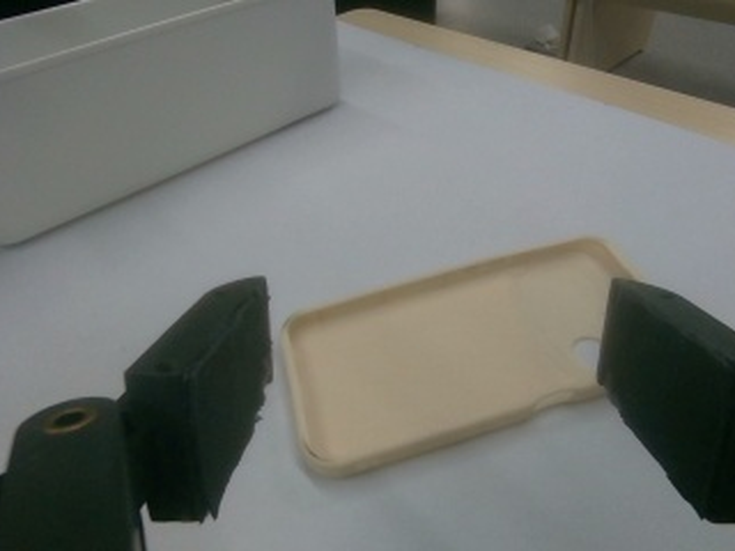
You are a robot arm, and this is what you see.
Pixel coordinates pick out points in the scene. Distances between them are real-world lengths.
how far away is the spot at (485, 402) from the spot at (423, 122)

23.7 cm

Is the spot at (274, 166) less than 50 cm from the camera? True or false?

true

In this photo, does the spot at (138, 460) lie less than 10 cm from the point the shot was taken from? True or false?

true

depth of the spot at (26, 441)

6.2 cm

How far is the spot at (485, 402) from where the picture was taken?

20.0 cm

